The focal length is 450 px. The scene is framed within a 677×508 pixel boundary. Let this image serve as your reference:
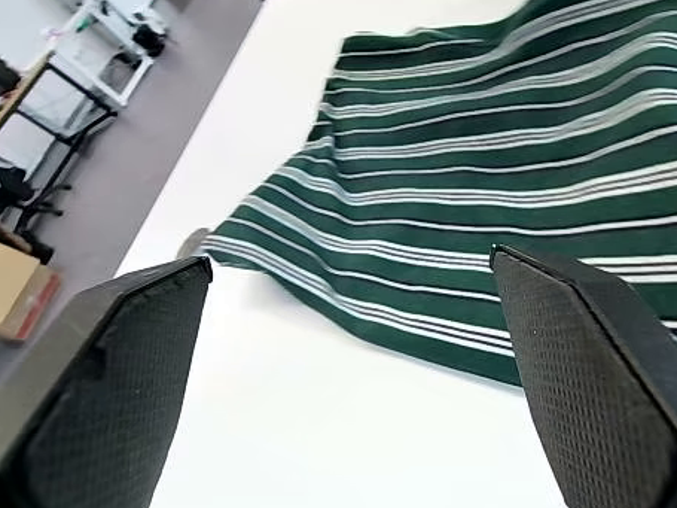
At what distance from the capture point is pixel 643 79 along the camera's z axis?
0.228 metres

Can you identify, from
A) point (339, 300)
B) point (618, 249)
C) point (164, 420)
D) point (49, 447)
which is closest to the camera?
point (49, 447)

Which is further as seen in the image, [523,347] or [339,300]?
[339,300]

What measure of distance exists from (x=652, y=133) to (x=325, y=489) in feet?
0.744

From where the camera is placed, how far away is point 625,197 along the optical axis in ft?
0.666

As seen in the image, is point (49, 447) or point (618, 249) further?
point (618, 249)

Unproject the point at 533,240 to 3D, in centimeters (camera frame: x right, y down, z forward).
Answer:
(9.4, -0.7, 22.1)

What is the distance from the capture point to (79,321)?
64mm

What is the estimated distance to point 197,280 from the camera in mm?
95

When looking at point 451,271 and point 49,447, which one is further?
point 451,271

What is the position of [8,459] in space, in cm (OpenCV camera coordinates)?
(-3.5, 2.2, 4.7)

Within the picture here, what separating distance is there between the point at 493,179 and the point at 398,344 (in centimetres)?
10.8

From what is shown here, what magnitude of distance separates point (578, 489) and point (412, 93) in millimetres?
324

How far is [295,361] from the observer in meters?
0.275

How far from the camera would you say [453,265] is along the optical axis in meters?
0.242

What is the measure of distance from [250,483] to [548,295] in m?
0.229

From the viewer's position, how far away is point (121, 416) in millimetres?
64

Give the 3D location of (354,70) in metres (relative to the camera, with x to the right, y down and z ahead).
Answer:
(0.015, -0.174, 0.424)

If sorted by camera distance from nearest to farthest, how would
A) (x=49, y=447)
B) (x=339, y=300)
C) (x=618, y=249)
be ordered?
(x=49, y=447), (x=618, y=249), (x=339, y=300)

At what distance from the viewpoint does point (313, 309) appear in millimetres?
285

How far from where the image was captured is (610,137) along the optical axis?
22.3 centimetres

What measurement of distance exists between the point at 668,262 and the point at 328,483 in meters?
0.178

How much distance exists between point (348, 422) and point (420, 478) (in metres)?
0.047
